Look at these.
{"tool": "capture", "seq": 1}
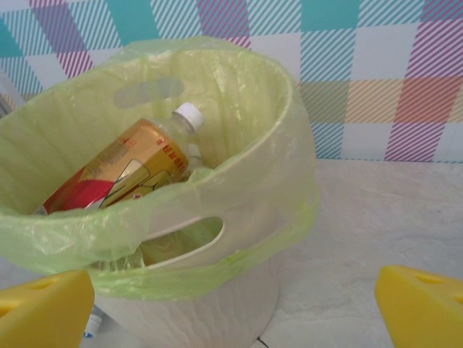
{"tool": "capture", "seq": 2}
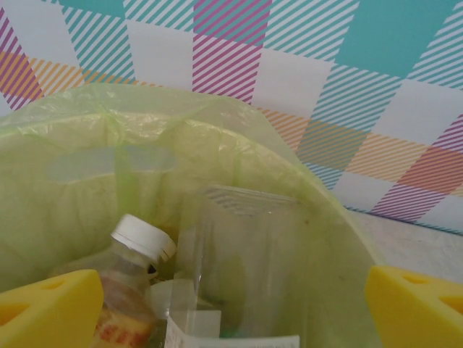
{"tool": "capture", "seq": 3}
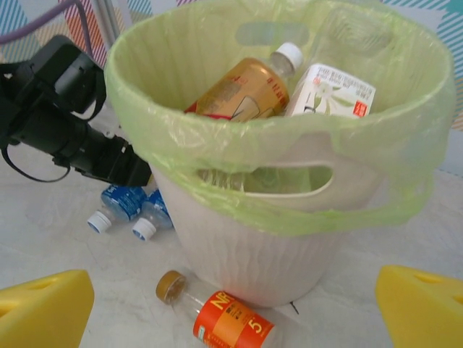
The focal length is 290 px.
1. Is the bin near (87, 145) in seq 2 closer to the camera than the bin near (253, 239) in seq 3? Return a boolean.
true
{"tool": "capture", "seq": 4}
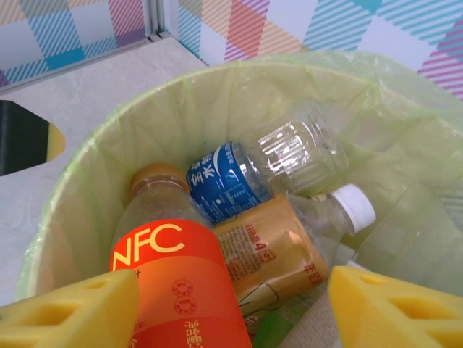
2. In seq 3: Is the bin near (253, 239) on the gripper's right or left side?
right
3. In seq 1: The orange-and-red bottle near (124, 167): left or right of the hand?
left
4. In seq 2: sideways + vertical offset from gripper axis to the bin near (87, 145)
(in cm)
left 9.3; up 0.9
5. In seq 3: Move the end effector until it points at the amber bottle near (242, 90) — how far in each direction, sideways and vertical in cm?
right 1.1; up 2.7
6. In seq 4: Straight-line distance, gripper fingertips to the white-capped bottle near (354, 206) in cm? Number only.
11.6
